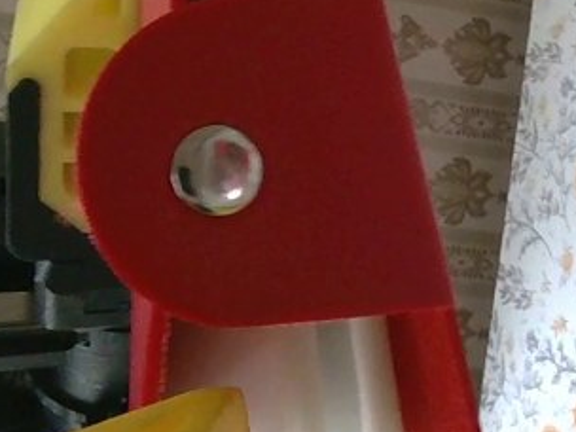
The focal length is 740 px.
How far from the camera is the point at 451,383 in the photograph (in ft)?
0.335

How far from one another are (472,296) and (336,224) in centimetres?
68.3

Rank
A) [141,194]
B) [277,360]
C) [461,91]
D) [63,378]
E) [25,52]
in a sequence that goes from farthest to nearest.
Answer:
[461,91]
[63,378]
[25,52]
[277,360]
[141,194]

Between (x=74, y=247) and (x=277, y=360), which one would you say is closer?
(x=277, y=360)

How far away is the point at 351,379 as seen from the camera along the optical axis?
0.110m

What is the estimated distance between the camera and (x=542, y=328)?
55.9 centimetres

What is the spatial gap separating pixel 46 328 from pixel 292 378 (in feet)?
0.311

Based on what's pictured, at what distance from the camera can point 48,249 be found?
0.165 m

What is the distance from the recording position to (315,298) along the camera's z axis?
88mm

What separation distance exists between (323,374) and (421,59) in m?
0.636

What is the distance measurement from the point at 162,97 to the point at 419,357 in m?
0.050

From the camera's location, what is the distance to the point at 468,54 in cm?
71.2

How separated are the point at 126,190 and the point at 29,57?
0.077m

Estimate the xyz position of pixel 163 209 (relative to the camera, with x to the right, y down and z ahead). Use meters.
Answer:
(-0.013, -0.001, 0.085)

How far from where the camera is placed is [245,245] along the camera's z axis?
3.40 inches

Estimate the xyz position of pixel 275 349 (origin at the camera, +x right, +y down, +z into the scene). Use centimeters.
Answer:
(-0.1, 1.9, 11.0)

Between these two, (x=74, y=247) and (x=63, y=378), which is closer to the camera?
(x=74, y=247)

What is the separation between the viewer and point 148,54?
8.7 centimetres

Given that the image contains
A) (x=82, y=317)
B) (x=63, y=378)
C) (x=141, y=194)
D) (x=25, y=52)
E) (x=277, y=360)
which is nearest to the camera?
(x=141, y=194)

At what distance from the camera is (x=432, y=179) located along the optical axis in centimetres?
72.4

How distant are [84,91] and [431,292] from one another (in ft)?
0.307

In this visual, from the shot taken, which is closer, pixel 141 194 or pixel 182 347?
pixel 141 194

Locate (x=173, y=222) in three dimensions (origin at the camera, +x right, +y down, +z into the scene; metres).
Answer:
(-0.012, 0.001, 0.085)
